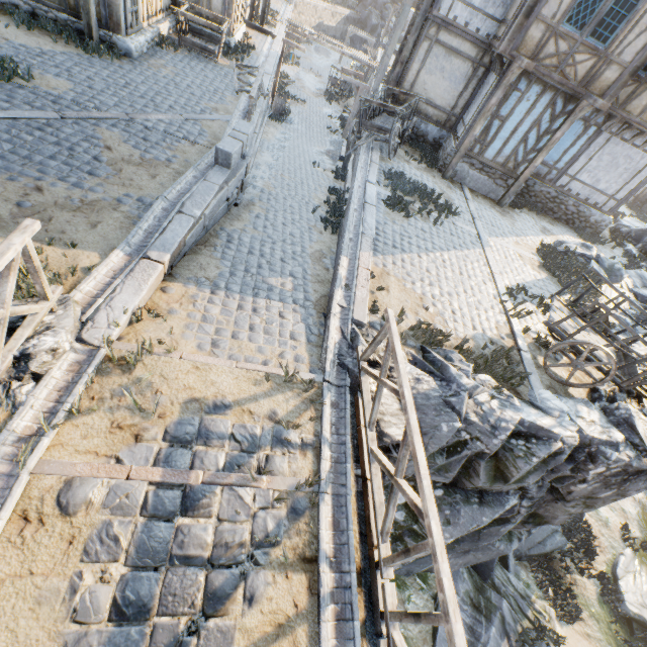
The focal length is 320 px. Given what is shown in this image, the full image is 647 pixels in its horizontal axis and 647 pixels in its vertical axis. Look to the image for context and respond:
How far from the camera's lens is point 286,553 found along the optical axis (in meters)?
3.37

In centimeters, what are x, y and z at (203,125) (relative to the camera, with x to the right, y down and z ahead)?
(-332, -547, 895)

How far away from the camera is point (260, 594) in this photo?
123 inches

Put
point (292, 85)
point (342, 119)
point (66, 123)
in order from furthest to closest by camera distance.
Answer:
point (292, 85) → point (342, 119) → point (66, 123)

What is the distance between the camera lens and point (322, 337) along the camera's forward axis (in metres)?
5.80

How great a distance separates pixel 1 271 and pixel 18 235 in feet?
1.30

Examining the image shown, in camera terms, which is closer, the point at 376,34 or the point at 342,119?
the point at 342,119

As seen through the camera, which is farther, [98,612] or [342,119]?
[342,119]

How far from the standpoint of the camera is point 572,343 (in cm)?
651

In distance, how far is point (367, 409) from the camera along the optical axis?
454cm

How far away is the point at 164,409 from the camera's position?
12.8 feet

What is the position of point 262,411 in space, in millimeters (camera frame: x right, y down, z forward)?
(-811, 1173, 4289)

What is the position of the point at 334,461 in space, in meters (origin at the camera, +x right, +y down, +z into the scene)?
(0.14, 1.79, 4.19)

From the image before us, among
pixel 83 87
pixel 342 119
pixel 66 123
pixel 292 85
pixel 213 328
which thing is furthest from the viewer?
pixel 292 85

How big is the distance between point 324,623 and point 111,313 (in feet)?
14.3

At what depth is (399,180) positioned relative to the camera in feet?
35.4

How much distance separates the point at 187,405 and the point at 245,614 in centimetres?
218

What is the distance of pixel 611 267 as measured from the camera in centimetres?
1199

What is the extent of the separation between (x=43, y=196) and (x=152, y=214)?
164 centimetres

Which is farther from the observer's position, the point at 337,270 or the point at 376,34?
the point at 376,34

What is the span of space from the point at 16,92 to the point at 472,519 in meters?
13.2

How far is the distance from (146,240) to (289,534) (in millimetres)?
5047

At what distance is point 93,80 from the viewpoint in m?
8.45
